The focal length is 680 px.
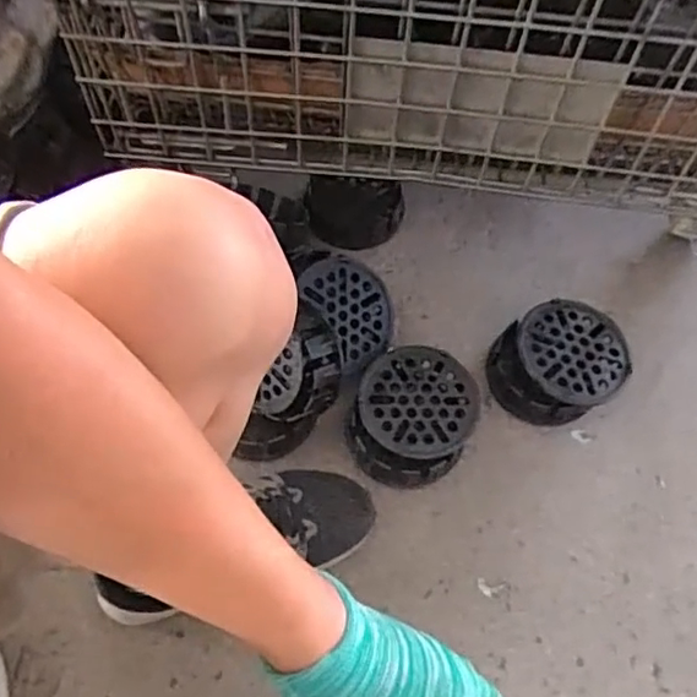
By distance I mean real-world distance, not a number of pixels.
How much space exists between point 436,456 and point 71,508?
0.518 m

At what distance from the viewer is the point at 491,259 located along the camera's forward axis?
896mm

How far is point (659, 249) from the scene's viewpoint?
2.915 ft

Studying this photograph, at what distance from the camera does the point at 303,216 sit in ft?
2.789

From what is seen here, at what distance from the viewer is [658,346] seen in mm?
846

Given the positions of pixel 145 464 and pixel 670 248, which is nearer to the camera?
pixel 145 464

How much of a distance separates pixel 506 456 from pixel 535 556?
11.2cm

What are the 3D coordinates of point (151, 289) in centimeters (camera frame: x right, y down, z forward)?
(-8.8, -2.6, 30.2)

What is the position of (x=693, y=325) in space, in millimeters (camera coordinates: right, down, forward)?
(429, -29, 852)

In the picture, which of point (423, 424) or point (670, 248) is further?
point (670, 248)

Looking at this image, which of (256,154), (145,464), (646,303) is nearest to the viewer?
(145,464)

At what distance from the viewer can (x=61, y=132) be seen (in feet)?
2.798

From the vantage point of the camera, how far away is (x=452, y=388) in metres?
0.769

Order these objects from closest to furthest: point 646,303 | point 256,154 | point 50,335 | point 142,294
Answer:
1. point 50,335
2. point 142,294
3. point 256,154
4. point 646,303

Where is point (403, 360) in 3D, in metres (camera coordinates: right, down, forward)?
(0.064, 0.014, 0.789)

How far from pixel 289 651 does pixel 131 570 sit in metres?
0.092

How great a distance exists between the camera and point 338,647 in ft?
1.097

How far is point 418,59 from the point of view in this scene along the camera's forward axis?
61.3 cm

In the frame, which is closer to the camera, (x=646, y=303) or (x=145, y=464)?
(x=145, y=464)

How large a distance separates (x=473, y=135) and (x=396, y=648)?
496 mm

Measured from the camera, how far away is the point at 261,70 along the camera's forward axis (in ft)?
2.150

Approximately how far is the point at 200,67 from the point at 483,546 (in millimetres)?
570

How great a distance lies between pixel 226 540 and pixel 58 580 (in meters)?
0.501
